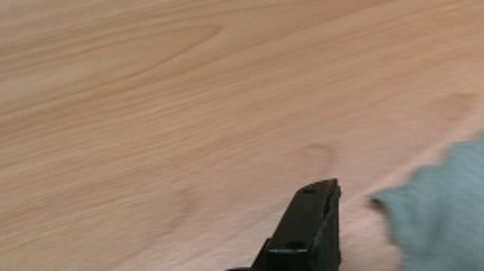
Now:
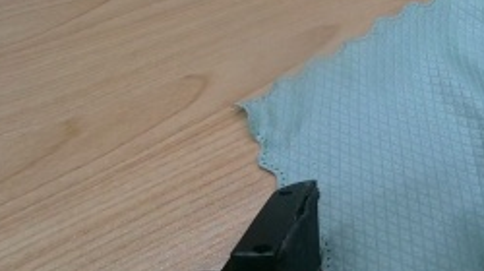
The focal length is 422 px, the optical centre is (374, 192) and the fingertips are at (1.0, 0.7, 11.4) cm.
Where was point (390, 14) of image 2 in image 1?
out of view
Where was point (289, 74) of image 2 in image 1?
[427, 159]
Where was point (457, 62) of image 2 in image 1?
out of view
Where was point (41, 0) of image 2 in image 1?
[143, 24]
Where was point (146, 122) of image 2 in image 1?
[269, 202]
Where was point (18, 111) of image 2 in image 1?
[129, 170]
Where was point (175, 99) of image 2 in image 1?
[300, 174]
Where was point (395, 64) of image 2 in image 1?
out of view
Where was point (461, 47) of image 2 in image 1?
out of view
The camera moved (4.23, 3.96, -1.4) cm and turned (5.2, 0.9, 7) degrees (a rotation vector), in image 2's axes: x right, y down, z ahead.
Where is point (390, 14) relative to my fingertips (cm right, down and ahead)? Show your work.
Same point in image 1: out of view, so can't triangulate
Estimated depth ≈ 16.0 cm
Right of the camera = (x - centre x) · depth / focal length = (390 - 374) · 16.0 / 422 = 0.6 cm
Down from the camera = (y - centre y) · depth / focal length = (14 - 192) · 16.0 / 422 = -6.7 cm
Offset = (right, down, depth) - fingertips = (0.6, -6.7, 16.0) - (1.0, 0.7, 11.4) = (-0.4, -7.4, 4.6) cm
Between the fingers? no
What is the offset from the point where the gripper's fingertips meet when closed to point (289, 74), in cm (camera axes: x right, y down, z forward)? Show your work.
Same point in image 1: (427, 159)
Lens distortion: small
Corrected for the turn = (427, 159) rotated by (-5.2, -0.9, -7) degrees = (418, 192)
Disparity in x = 418 - 289 = 129 px
Pixels from centre = 418 - 374 = 44 px
Depth = (focal length · move right - pixels from centre · move ahead) / disparity = (422 · 4.23 - 44 · (-1.4)) / 129 = (1785.06 - (-61.6)) / 129 = 1846.66 / 129 = 14.3 cm
Right of the camera = (x - centre x) · depth / focal length = (289 - 374) · 14.3 / 422 = -2.9 cm
Down from the camera = (y - centre y) · depth / focal length = (74 - 192) · 14.3 / 422 = -4.0 cm
Offset = (right, down, depth) - fingertips = (-2.9, -4.0, 14.3) - (1.0, 0.7, 11.4) = (-3.9, -4.7, 2.9) cm
Between the fingers? no
